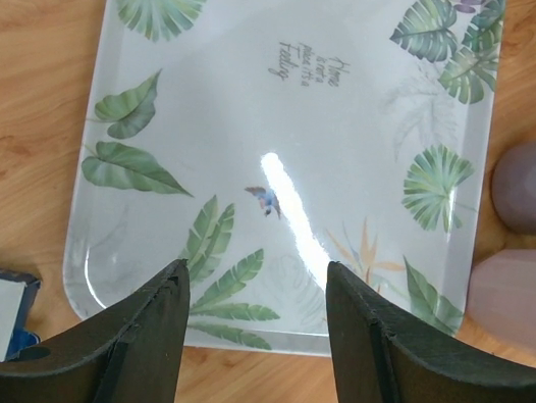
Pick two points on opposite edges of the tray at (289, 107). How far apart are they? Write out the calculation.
True span ~ 31.1 cm
Edges: (83, 131), (483, 171)
Span in the image = sqrt((483 - 83)**2 + (171 - 131)**2) = 402 px
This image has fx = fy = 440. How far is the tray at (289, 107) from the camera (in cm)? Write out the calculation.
Depth = focal length * true span / span in the image = 440 * 31.1 / 402 = 34.0 cm
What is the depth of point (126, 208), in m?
0.301
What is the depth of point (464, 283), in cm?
36.1
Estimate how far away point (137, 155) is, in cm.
30.2
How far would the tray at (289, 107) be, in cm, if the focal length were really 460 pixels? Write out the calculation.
Depth = focal length * true span / span in the image = 460 * 31.1 / 402 = 35.6 cm
